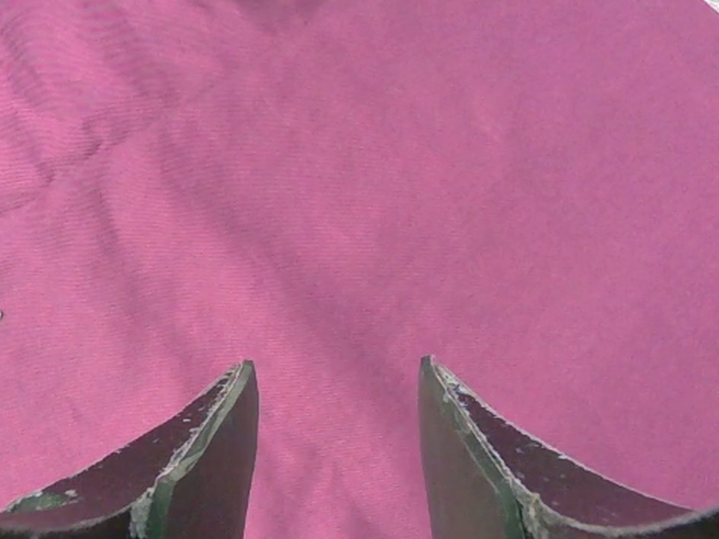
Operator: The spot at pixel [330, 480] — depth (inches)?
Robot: 10.0 inches
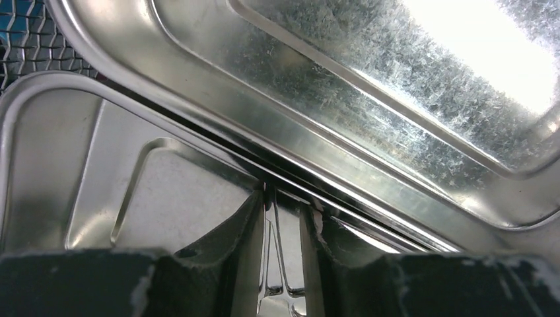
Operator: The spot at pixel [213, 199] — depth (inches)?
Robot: 6.2 inches
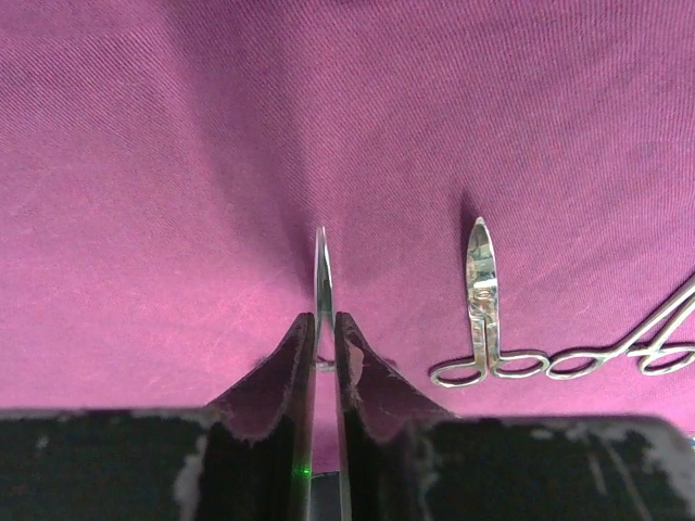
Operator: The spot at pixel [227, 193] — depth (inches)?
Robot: 4.8 inches
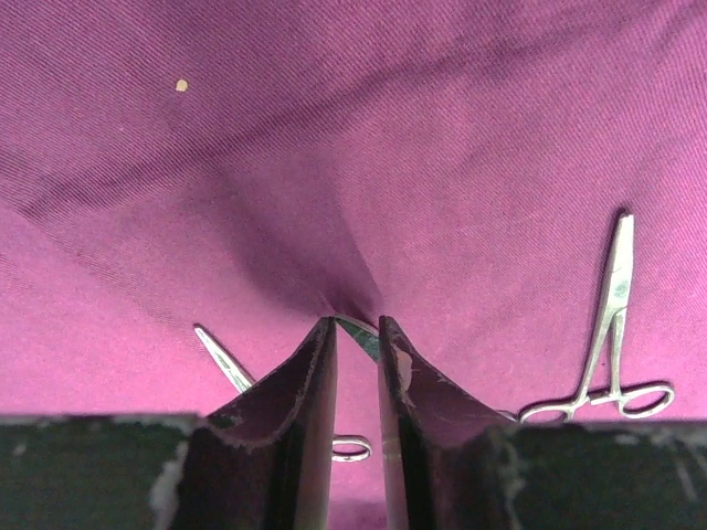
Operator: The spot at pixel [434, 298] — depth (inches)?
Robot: 5.8 inches
